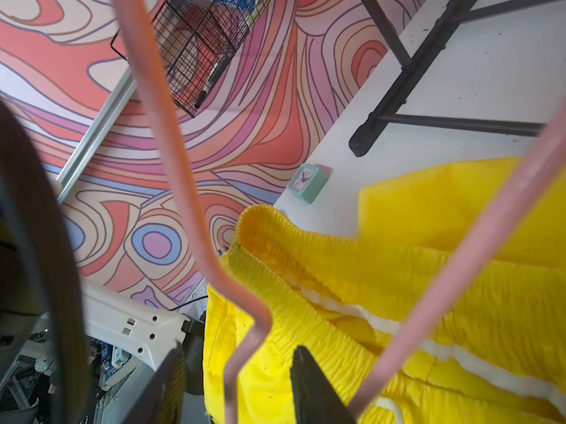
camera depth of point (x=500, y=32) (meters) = 0.45
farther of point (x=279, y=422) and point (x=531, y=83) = point (x=531, y=83)
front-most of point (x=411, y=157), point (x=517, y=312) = point (x=517, y=312)
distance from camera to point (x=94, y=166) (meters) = 0.50
